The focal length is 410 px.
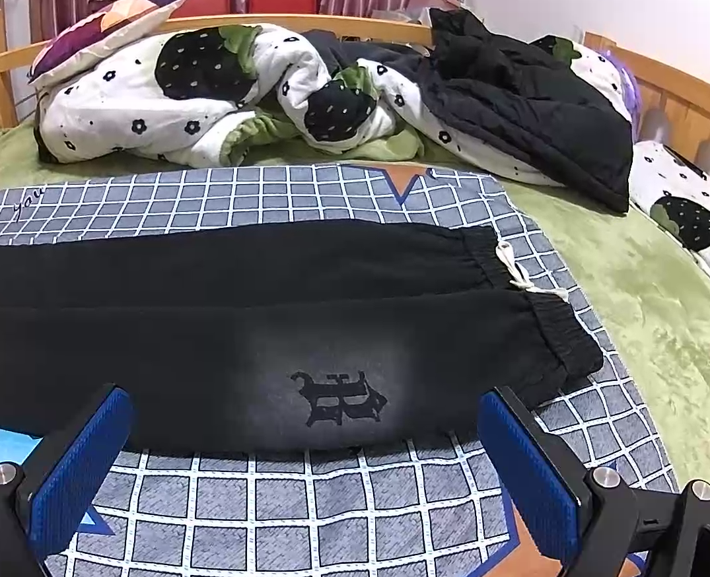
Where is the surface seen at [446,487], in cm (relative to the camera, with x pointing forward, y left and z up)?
(28.1, -7.4, -15.2)

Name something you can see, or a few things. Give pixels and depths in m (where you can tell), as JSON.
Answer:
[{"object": "green blanket", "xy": [693, 350]}, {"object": "orange star", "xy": [527, 560], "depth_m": 0.233}]

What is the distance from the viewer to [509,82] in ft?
2.482

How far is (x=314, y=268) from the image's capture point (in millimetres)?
457

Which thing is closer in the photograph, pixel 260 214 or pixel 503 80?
pixel 260 214

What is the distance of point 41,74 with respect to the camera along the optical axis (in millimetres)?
502

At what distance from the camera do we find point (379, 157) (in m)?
0.765

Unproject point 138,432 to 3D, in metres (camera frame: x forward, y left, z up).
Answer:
(0.265, 0.161, -0.113)

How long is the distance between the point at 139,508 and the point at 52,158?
0.761m

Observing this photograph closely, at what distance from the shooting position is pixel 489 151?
747mm

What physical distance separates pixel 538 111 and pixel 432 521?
2.478ft

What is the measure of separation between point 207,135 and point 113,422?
24.78 inches

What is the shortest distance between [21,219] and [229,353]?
48.1cm

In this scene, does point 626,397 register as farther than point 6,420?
Yes

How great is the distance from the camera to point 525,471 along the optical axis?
3.38 inches

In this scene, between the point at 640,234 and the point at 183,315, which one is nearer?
the point at 183,315

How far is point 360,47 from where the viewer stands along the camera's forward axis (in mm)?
836

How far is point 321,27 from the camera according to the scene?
3.004 ft
